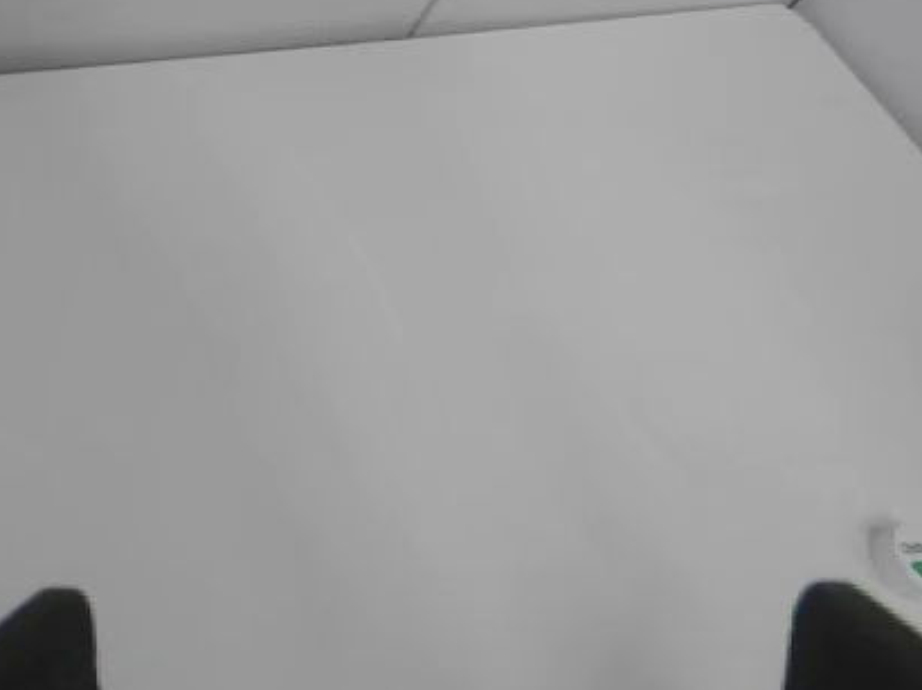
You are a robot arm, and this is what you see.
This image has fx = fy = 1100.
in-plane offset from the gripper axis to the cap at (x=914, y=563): right by 20.5 cm, then down by 18.5 cm
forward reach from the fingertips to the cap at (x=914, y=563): 30.9 cm
